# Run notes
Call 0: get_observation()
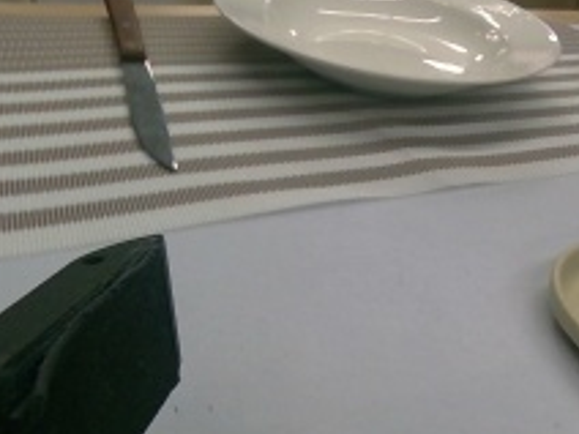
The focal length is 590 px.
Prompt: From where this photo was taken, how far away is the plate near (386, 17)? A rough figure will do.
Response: It's 17 inches away.

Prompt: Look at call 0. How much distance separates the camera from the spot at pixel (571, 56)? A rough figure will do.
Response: It's 17 inches away.

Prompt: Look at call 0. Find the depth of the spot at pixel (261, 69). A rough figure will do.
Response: The depth is 14 inches.

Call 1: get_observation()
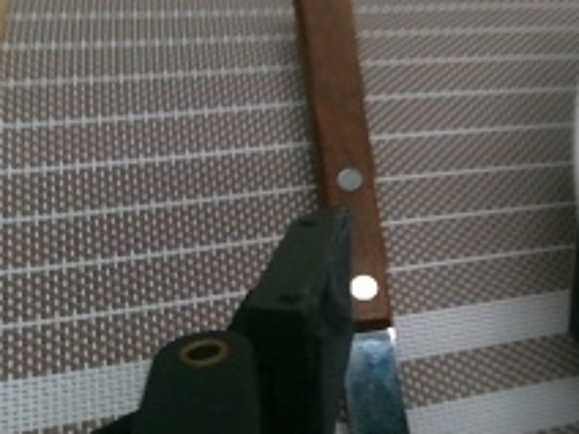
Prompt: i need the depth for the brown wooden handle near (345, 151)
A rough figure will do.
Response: 6 inches.

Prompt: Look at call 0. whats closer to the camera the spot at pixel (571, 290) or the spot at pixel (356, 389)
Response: I'd say the spot at pixel (356, 389).

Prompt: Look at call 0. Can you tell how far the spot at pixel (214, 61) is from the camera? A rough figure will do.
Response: I'd estimate 15 inches.

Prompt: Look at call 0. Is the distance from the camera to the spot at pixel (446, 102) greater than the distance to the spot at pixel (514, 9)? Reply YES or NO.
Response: NO

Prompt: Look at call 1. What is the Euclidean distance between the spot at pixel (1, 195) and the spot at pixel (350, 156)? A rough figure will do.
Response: Best guess: 3 inches.

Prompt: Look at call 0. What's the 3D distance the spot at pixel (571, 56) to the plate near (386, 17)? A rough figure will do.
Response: roughly 6 inches

